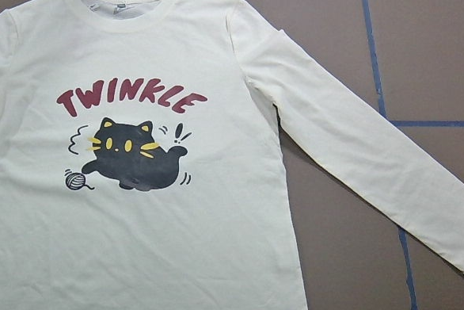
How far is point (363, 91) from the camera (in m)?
0.928
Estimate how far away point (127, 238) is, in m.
0.828
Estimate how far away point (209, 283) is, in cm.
81.0
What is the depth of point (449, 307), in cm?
80.0
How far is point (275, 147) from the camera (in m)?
0.886
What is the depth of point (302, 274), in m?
0.814
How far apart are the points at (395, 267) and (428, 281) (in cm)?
5.1
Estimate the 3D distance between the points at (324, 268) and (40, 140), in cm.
47.9
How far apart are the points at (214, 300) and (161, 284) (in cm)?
8.0
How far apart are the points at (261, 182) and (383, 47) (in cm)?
34.1
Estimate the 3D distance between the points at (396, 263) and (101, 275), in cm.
43.7
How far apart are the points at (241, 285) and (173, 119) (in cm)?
28.6
